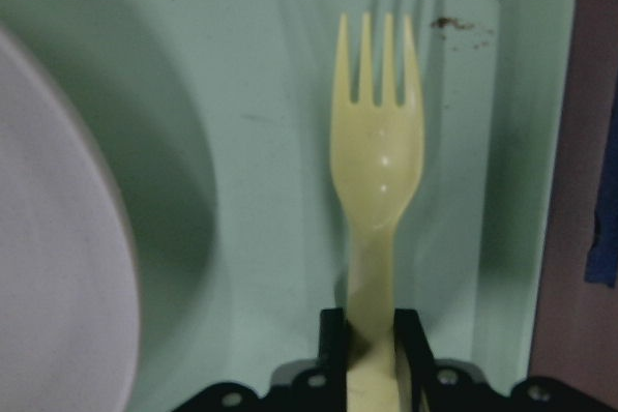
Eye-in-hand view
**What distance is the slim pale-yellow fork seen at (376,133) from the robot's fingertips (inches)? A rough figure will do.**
3 in.

